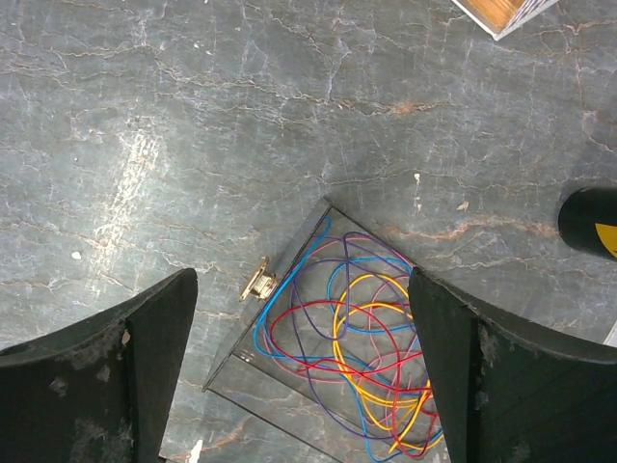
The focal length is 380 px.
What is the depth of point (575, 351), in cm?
7.0
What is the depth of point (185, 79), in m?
0.29
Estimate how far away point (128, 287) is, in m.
0.32
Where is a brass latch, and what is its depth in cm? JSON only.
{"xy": [262, 284], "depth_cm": 28.3}
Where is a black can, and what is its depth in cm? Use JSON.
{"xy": [588, 214], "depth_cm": 28.8}
